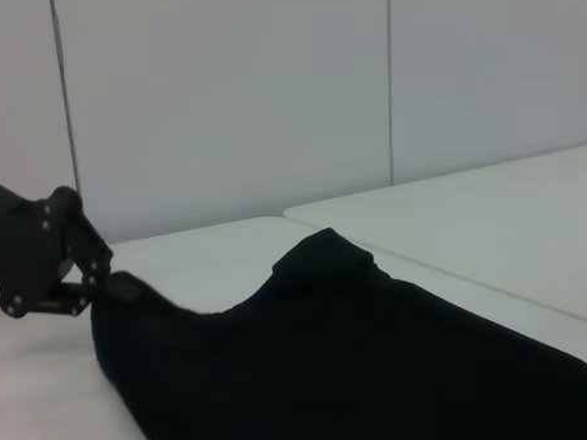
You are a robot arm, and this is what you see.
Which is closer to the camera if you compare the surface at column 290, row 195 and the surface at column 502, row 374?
surface at column 502, row 374
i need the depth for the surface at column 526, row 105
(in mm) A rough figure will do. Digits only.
1080
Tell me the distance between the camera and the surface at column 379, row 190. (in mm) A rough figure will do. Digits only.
966
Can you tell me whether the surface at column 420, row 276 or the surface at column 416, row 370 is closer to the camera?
surface at column 416, row 370
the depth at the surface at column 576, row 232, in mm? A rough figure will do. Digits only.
739
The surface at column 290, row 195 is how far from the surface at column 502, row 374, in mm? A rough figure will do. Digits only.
496
